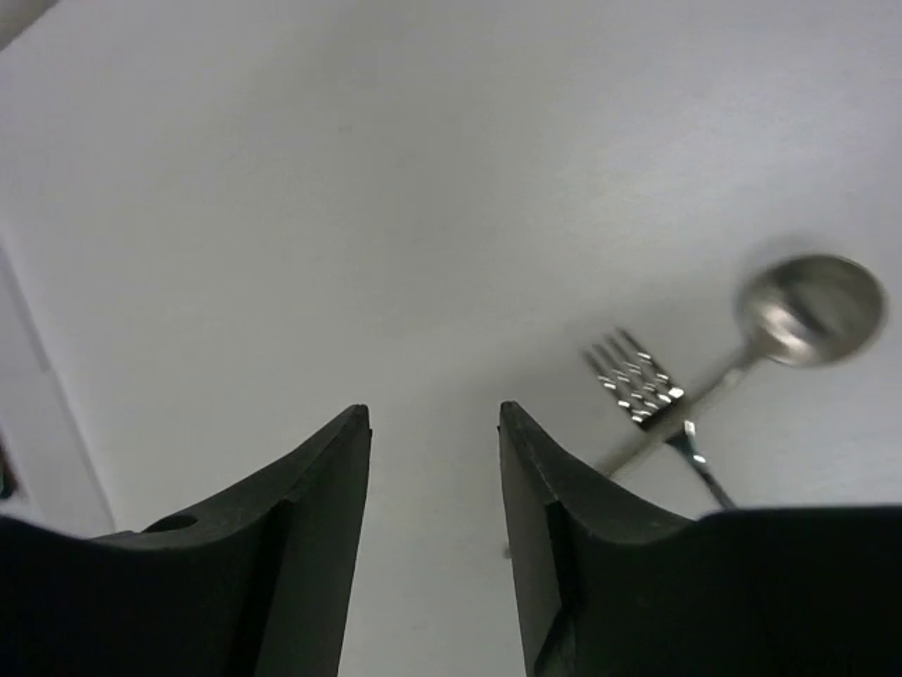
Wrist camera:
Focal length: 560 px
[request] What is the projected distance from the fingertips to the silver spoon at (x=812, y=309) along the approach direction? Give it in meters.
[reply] 0.079 meters
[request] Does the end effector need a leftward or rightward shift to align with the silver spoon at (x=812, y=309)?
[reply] right
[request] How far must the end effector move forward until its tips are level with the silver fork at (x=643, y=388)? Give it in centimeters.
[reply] 7.3 centimeters
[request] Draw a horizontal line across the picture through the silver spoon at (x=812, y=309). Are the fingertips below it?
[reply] yes
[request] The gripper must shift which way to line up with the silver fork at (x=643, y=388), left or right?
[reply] right
